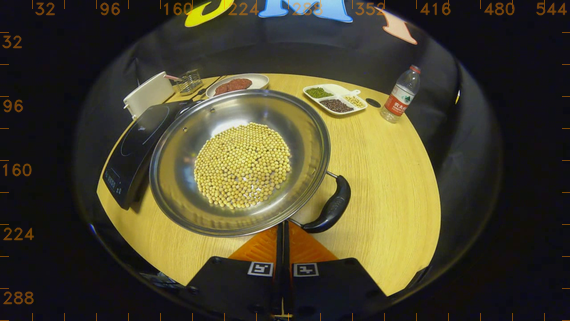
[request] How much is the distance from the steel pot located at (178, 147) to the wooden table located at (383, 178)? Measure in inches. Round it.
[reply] 14 inches or so.
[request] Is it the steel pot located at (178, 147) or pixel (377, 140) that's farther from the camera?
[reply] Pixel (377, 140) is farther.
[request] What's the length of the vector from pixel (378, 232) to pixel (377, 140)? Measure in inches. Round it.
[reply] Estimated: 9 inches.
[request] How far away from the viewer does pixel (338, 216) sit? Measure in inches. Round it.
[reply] I'd estimate 5 inches.
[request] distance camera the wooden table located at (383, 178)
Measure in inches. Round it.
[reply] Around 8 inches.
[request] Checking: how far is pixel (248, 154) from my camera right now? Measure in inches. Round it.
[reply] Close to 9 inches.
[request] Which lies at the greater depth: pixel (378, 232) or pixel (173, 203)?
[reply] Pixel (378, 232) is the more distant one.
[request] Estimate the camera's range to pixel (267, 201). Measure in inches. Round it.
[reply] Roughly 7 inches.
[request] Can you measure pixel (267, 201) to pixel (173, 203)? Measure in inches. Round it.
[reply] They're about 5 inches apart.
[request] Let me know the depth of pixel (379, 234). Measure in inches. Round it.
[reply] Looks like 6 inches.
